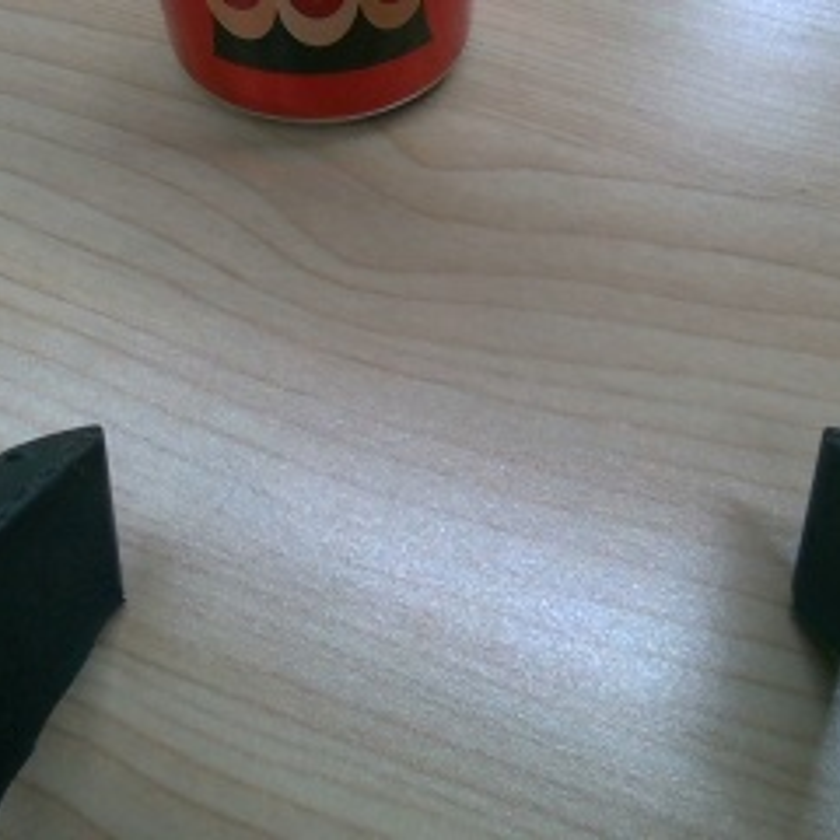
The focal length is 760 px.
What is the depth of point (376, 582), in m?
0.101
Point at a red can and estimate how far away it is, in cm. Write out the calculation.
Location: (302, 61)
Opposite edges: (183, 61), (453, 61)
Size in the image = 453 - 183 = 270 px
Physical size: about 4.7 cm
Depth = focal length * physical size / size in the image = 760 * 4.7 / 270 = 13.2 cm
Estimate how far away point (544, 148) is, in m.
0.137
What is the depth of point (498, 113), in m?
0.141
